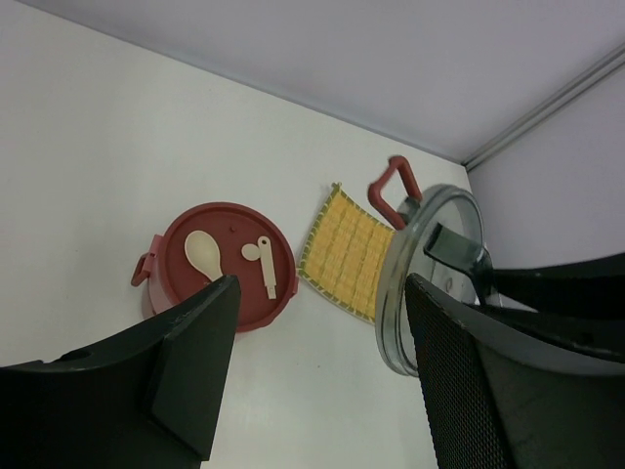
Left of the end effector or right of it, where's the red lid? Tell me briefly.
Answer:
Left, no doubt.
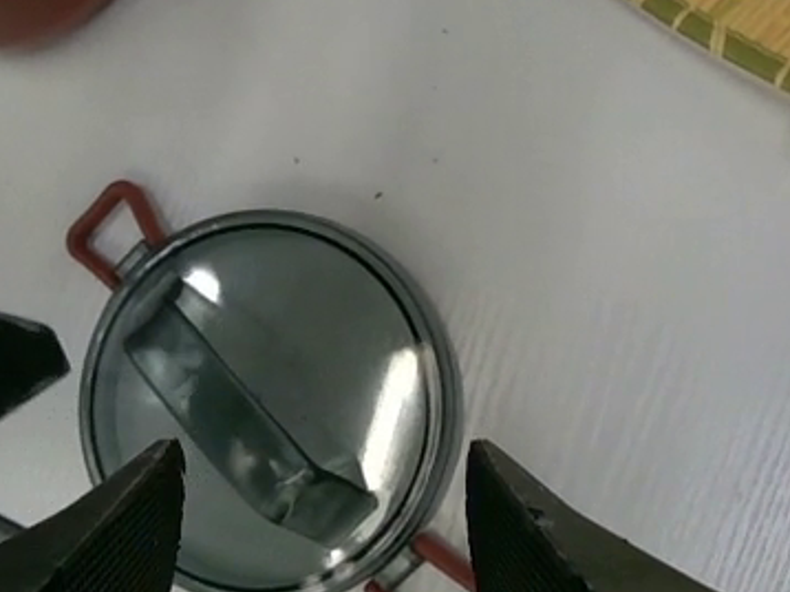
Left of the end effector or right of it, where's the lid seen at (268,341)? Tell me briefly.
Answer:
Left, no doubt.
